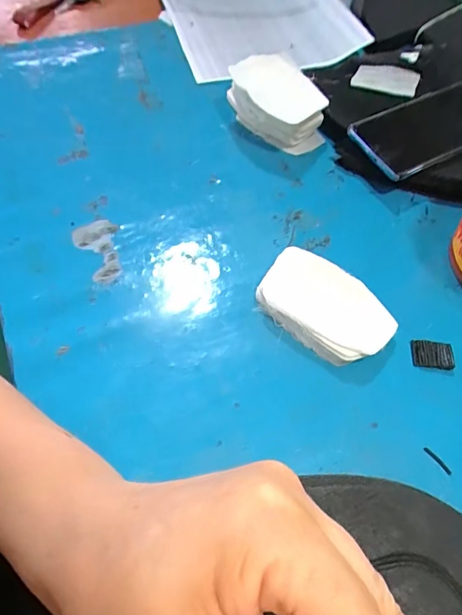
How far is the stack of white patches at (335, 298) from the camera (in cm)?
30.7
